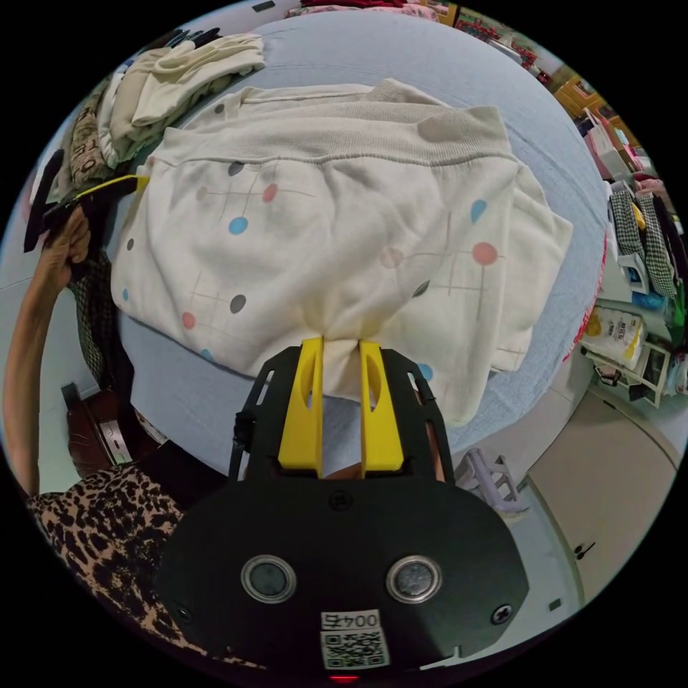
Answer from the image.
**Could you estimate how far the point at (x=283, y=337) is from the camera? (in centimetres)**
17.0 cm from the camera.

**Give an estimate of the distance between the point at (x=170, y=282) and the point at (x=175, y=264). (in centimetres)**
Around 2.1 cm, point to point.

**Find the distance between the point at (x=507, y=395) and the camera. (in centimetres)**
Its depth is about 18.4 cm.

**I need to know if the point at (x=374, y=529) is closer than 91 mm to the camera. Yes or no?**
Yes.

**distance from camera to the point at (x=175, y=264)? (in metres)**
Estimated at 0.162 m.

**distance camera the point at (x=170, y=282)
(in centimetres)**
About 16.5 cm from the camera.

